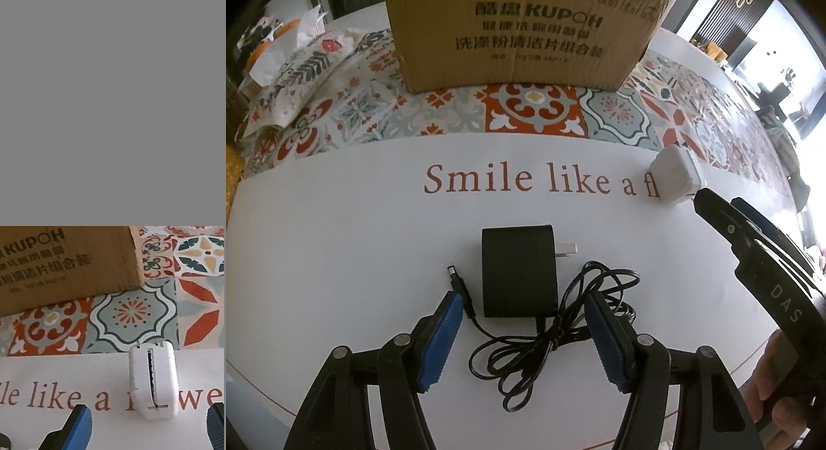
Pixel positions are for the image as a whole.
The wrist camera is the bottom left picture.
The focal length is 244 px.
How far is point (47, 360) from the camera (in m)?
0.22
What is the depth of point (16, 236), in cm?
18.6
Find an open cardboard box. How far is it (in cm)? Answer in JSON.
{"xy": [42, 232], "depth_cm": 18.9}
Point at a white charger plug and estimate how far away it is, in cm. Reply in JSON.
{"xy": [153, 382], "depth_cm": 14.8}
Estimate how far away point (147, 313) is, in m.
0.24
